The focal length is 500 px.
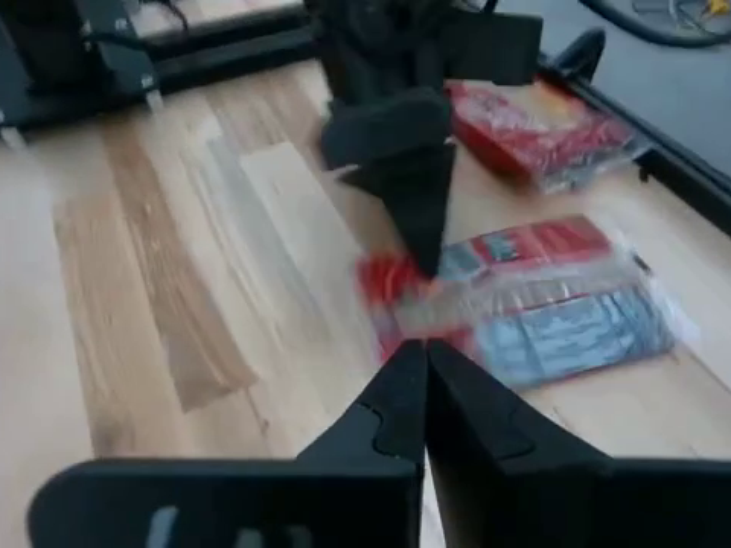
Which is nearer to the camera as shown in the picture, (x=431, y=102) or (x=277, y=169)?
(x=431, y=102)

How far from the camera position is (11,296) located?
314 millimetres

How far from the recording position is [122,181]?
38.4cm

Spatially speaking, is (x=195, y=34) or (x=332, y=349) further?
(x=195, y=34)

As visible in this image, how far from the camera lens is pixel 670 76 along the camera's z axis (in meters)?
2.249

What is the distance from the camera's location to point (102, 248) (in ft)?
1.109

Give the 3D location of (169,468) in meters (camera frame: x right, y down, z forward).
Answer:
(-0.014, 0.014, 0.035)

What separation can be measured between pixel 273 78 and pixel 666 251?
0.372m

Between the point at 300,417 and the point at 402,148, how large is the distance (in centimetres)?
14.3

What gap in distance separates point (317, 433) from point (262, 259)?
12.7cm

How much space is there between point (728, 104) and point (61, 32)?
2572 millimetres

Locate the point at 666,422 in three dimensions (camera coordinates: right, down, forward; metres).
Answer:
(0.154, 0.076, 0.248)

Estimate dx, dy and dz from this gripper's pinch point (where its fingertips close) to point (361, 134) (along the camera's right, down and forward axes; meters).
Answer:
(-0.014, -0.079, 0.106)

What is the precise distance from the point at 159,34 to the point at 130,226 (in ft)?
0.840

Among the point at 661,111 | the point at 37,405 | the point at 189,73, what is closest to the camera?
the point at 37,405

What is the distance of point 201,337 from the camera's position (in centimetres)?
28.9

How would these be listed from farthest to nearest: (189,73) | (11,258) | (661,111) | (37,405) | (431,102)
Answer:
1. (661,111)
2. (189,73)
3. (11,258)
4. (37,405)
5. (431,102)

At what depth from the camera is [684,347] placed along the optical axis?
0.905 ft

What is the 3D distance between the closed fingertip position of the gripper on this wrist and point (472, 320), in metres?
0.189

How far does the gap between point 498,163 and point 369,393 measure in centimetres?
32.9

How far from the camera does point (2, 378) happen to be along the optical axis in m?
0.276

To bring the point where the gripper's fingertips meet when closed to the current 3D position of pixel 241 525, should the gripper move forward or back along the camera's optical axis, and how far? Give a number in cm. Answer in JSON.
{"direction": "back", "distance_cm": 7.4}

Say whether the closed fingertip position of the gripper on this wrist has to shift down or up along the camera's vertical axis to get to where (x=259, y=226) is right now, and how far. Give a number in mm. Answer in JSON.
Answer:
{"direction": "up", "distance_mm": 52}

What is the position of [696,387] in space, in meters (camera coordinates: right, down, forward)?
(0.178, 0.061, 0.260)

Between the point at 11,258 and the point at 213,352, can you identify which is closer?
the point at 213,352

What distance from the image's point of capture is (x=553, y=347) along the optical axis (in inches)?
10.98

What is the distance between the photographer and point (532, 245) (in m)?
0.324
